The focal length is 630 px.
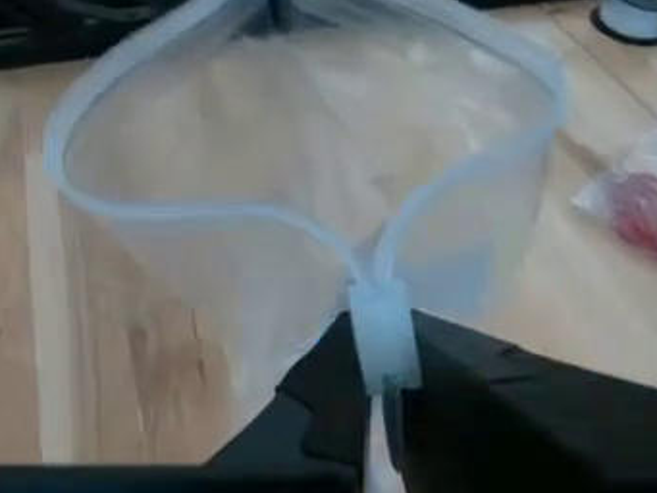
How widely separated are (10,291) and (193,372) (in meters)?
0.108

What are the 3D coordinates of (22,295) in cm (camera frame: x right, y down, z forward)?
(-15.8, 2.5, 31.6)

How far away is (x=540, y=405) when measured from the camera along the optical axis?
0.064m

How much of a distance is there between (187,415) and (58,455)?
0.057m

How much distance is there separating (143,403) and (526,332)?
19.6 cm

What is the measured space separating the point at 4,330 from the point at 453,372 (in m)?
0.285

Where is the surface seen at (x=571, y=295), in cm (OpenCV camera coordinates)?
(13.3, 2.7, 34.9)

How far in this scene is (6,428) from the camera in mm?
272

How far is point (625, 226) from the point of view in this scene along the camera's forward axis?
38.4cm

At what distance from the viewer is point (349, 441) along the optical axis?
0.202ft

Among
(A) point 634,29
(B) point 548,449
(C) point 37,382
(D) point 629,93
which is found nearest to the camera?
(B) point 548,449

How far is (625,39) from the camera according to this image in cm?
53.1

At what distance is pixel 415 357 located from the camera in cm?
8.7

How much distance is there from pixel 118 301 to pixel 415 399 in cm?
26.4

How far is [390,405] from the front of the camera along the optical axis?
9.0 centimetres

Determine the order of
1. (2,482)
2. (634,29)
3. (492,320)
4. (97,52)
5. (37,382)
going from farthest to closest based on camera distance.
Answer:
(634,29)
(97,52)
(492,320)
(37,382)
(2,482)

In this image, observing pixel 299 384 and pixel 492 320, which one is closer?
pixel 299 384

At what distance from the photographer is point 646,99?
480 millimetres

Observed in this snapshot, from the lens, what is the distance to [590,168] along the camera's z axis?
16.53 inches

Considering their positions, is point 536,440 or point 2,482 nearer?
point 2,482

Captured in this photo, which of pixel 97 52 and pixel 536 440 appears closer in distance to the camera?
pixel 536 440

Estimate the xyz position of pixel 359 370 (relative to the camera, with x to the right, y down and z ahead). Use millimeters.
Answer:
(4, 16, 80)

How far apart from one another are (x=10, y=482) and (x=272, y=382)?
0.269 meters
